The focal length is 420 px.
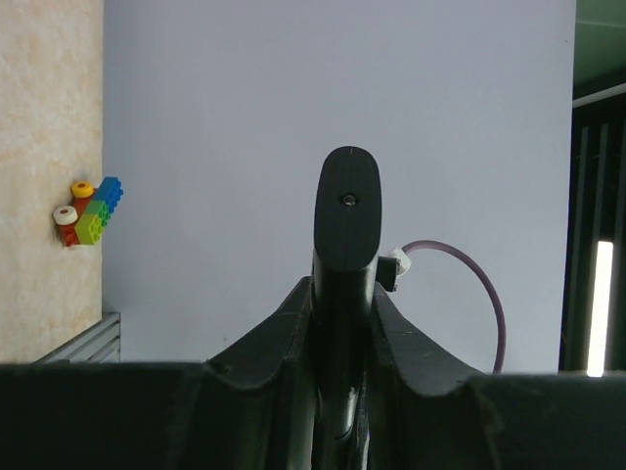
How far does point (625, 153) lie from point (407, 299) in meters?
1.931

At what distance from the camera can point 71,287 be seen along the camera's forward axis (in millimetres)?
650

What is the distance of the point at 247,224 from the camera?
33.01 inches

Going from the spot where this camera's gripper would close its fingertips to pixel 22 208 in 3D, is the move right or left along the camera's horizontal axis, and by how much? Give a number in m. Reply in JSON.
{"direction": "left", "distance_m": 0.354}

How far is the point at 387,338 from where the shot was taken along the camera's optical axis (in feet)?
0.314

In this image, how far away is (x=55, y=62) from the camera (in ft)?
1.906

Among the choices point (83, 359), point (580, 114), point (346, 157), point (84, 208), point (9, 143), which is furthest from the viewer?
point (580, 114)

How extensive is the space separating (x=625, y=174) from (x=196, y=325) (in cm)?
225.0

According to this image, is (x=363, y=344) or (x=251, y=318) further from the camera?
(x=251, y=318)

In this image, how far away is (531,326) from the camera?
0.898 m

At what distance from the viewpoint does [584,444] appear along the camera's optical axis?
3.0cm

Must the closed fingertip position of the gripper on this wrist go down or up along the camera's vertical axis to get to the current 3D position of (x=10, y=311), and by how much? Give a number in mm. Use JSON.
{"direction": "down", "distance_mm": 69}

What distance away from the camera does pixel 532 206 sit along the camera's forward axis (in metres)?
0.878

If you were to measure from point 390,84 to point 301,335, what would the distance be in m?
0.821

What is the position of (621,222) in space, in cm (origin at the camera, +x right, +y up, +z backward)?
(159.7, 6.3, -207.1)

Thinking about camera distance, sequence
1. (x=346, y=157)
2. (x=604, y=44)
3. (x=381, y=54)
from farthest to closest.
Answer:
(x=604, y=44) > (x=381, y=54) > (x=346, y=157)

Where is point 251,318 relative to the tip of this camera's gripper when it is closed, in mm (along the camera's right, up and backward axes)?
(-130, -147, -704)

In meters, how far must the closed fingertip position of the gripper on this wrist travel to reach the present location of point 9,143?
0.506

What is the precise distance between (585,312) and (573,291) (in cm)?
14.6

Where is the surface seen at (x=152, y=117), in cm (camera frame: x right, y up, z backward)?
(-30.1, 22.2, -81.2)

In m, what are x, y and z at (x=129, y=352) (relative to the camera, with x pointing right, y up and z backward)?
(-0.356, -0.228, -0.844)

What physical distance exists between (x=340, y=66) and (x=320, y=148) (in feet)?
0.547

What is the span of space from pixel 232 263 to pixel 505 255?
0.572m

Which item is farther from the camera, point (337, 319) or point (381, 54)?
point (381, 54)

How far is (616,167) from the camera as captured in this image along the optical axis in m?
2.262

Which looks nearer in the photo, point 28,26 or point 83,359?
point 28,26

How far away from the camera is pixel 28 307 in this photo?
1.773ft
